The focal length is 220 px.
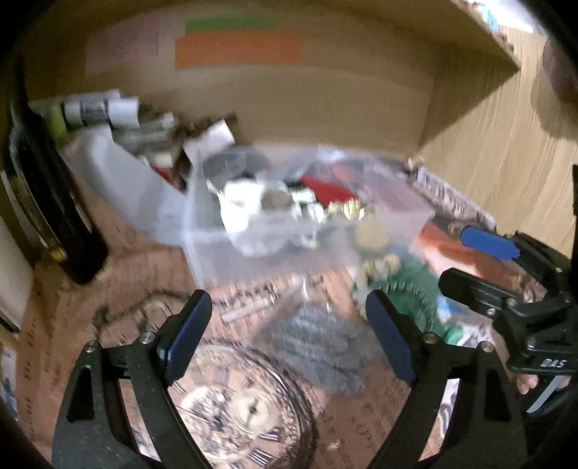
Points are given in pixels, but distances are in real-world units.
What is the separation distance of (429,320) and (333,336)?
0.287 ft

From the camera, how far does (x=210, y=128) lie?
0.913 feet

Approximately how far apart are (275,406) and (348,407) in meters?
0.054

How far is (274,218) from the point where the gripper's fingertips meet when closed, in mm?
64

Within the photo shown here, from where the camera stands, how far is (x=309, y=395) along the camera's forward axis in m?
0.131

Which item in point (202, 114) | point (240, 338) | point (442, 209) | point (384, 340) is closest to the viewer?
point (384, 340)

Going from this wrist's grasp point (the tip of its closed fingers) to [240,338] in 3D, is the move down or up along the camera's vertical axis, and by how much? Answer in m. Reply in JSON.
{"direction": "down", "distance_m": 0.054}

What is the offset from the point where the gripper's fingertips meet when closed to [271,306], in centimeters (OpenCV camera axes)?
(-1.6, 3.3, 6.4)

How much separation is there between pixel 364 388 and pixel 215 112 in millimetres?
416

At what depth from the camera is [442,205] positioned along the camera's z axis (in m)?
0.376

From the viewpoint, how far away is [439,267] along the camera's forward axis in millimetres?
241

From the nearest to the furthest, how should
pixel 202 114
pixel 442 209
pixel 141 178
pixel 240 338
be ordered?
pixel 240 338 < pixel 141 178 < pixel 202 114 < pixel 442 209

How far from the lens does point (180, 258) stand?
0.226 m

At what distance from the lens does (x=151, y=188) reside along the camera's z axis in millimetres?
240

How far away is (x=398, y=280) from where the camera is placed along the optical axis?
0.609 feet

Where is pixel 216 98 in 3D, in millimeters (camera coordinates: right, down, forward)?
(-119, -222, 304)

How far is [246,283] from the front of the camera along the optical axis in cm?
20.8

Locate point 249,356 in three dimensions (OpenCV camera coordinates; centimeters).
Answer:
(-3.1, 9.9, 15.6)

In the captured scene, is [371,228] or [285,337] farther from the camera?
[371,228]

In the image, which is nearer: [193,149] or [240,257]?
[240,257]

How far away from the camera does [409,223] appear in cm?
21.3

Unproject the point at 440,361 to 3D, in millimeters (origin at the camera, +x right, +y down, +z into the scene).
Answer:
(52, 44, 53)

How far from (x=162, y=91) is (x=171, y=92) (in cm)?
1.5

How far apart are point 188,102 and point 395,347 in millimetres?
400

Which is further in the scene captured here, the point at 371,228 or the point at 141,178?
the point at 141,178

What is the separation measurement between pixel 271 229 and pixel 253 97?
27.9 centimetres

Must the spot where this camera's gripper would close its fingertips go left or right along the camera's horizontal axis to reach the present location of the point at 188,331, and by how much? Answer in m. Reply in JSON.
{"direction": "left", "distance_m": 0.041}
